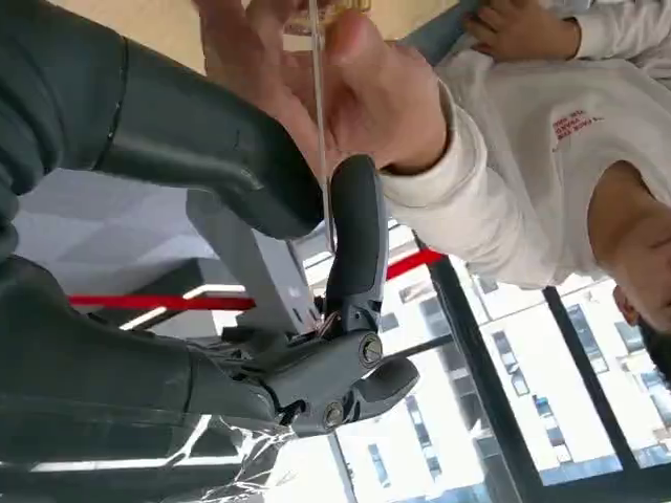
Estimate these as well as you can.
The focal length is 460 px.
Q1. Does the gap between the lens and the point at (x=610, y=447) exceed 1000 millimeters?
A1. yes

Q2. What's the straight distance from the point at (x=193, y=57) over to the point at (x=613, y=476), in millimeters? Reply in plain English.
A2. The direct distance between the point at (x=193, y=57) and the point at (x=613, y=476) works out to 3182 millimeters.

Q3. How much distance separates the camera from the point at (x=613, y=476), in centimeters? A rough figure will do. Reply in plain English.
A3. The z-distance from the camera to the point at (x=613, y=476) is 263 centimeters.

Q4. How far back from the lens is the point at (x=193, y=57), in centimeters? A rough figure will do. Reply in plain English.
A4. The depth of the point at (x=193, y=57) is 48 centimeters.

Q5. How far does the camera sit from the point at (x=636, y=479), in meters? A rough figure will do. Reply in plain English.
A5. The distance from the camera to the point at (x=636, y=479) is 2.57 meters.

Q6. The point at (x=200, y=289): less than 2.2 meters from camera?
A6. no

